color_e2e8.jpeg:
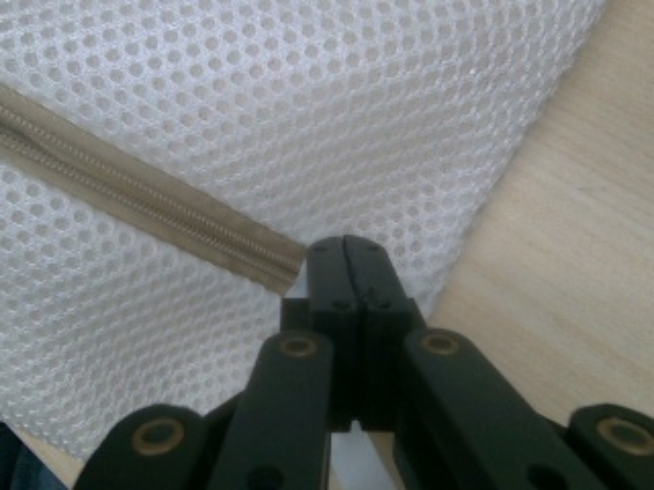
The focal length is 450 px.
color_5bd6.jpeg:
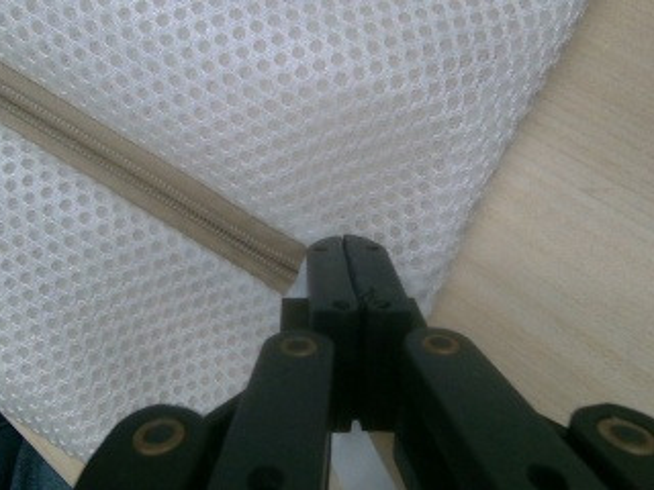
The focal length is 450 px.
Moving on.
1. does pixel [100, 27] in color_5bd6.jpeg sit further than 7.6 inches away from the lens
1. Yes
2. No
2
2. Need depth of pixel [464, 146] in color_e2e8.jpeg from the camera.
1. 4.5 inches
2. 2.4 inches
1
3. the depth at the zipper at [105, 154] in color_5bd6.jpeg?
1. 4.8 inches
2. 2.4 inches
1
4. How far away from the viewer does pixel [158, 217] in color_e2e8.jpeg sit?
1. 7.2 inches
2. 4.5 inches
2
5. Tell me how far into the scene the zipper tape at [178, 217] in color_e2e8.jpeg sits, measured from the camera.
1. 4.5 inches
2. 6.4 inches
1
